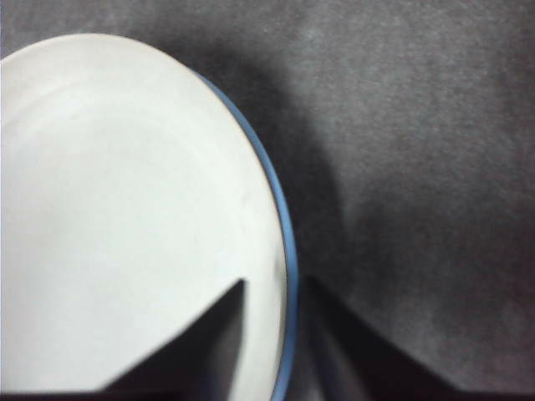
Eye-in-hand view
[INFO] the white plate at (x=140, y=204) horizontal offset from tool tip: left by 5.9 cm
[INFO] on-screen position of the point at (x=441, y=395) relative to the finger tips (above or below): below
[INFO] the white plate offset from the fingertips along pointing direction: 4.8 cm
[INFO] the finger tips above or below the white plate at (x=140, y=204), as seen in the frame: below
